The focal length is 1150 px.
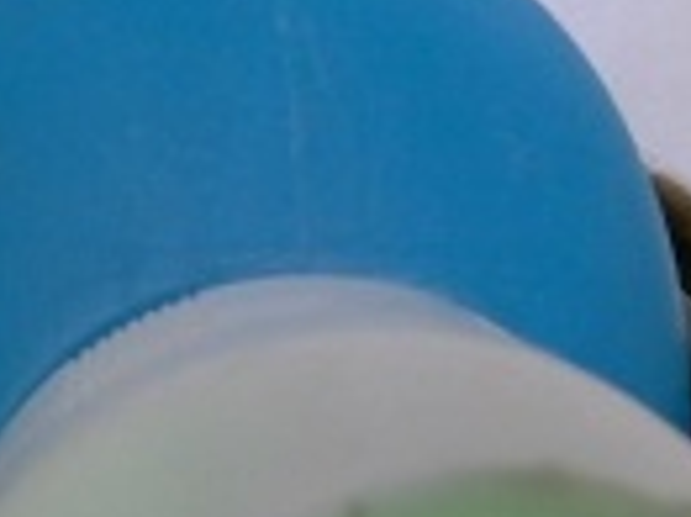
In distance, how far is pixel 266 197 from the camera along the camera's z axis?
79 millimetres

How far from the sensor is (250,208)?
78 millimetres

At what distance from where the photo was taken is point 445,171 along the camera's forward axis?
0.084 m

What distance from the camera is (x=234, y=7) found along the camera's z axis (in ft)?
0.279

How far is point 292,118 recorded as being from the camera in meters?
0.082

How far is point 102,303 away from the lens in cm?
7.4

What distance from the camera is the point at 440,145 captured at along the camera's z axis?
0.085 m

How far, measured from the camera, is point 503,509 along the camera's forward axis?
2.22 inches

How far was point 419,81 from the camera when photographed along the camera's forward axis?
87 mm
